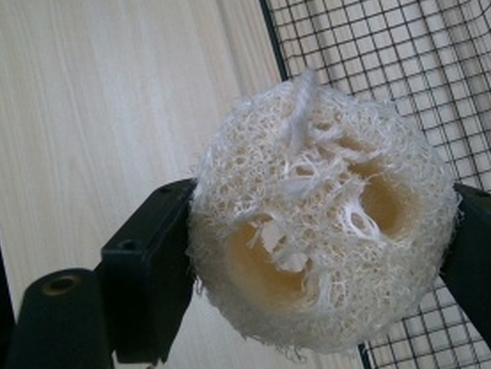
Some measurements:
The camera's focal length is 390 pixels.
(1) Quick one: the pale loofah sponge at (x=325, y=204) or the basket at (x=447, y=38), which is farther out from the camera?
Solution: The basket.
(2) How wide do my fingers need to spread to hold the pale loofah sponge at (x=325, y=204)?
Solution: 5.1 cm.
(3) How far are the pale loofah sponge at (x=325, y=204) and the basket at (x=447, y=38) from each other?
Solution: 24.9 cm.
